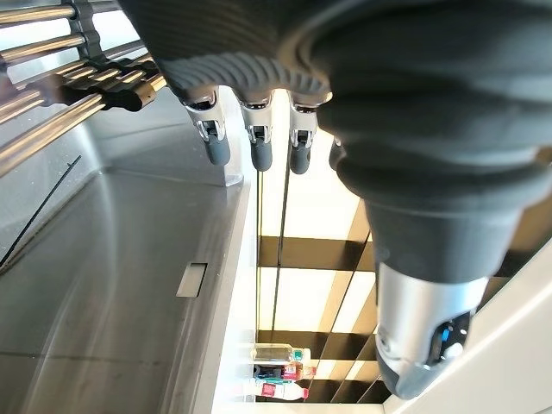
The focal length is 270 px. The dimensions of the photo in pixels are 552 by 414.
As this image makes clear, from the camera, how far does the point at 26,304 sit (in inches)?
11.20

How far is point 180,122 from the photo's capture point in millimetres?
430

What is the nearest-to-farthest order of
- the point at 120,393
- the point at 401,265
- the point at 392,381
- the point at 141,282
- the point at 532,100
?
the point at 532,100, the point at 401,265, the point at 392,381, the point at 120,393, the point at 141,282

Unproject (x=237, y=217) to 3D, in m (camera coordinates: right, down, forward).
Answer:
(-0.068, -0.008, 0.415)

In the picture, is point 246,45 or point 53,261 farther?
point 53,261

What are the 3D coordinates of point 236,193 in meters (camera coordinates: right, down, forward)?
(-0.077, -0.050, 0.462)

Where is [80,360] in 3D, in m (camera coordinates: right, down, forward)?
(-0.184, 0.126, 0.248)

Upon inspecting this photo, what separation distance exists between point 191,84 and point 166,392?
0.248 m

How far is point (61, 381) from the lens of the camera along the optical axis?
23.4 cm

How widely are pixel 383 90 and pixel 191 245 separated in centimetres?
34.6

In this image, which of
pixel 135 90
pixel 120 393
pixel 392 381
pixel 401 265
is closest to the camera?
pixel 401 265

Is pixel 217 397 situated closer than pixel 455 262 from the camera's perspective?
No

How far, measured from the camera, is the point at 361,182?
0.210 feet

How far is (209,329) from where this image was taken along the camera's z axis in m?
0.276

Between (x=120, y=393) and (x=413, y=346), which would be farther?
(x=120, y=393)

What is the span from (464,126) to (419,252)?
28mm

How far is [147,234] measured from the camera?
37.4 centimetres

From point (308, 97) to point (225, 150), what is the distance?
65mm

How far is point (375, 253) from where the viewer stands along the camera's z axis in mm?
74

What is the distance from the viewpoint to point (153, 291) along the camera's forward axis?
0.307 metres

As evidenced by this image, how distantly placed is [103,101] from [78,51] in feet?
0.301

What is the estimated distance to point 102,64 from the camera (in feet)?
0.615

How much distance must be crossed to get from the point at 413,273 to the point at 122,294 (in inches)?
12.69
